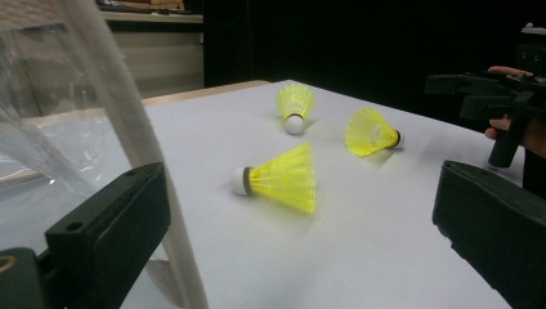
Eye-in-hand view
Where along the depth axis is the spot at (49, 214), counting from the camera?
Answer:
From the viewpoint of this photo, the spot at (49, 214) is 21.8 cm away.
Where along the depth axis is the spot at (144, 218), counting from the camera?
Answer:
From the viewpoint of this photo, the spot at (144, 218) is 7.0 cm away.
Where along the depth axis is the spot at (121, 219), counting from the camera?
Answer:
From the viewpoint of this photo, the spot at (121, 219) is 6.0 cm away.
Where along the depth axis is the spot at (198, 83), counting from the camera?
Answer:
From the viewpoint of this photo, the spot at (198, 83) is 161.6 cm away.
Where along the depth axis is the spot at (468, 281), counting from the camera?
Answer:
From the viewpoint of this photo, the spot at (468, 281) is 20.4 cm away.
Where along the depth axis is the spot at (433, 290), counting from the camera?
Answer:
From the viewpoint of this photo, the spot at (433, 290) is 19.3 cm away.
